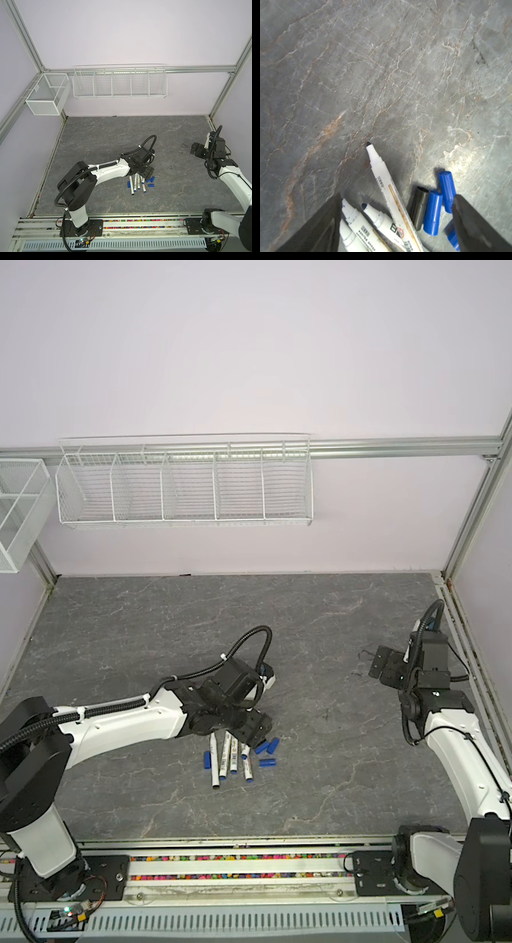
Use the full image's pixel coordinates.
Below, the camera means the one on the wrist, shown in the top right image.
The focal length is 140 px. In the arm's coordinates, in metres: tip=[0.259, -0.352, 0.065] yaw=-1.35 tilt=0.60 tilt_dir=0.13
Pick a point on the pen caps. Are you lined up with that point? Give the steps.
Pen caps: at (432, 211)
Spot straight below the gripper: (388, 186)
Gap right in the picture ~ 0.041 m
Gap up in the picture ~ -0.022 m
Picture right, in the arm's axes = (cos(yaw), sin(yaw)) = (cos(-1.35), sin(-1.35)) = (0.219, -0.976)
Picture up, in the arm's axes = (-sin(yaw), cos(yaw)) = (0.976, 0.219)
Move = gap right * picture right + gap up * picture up = 0.041 * (0.219, -0.976) + (-0.022) * (0.976, 0.219) = (-0.012, -0.045) m
Target = tip + move = (0.259, -0.352) + (-0.012, -0.045) = (0.247, -0.397) m
Length of the move = sqrt((-0.012)**2 + (-0.045)**2) = 0.047 m
Lined up (within 0.02 m)? 0.047 >= 0.02, so no
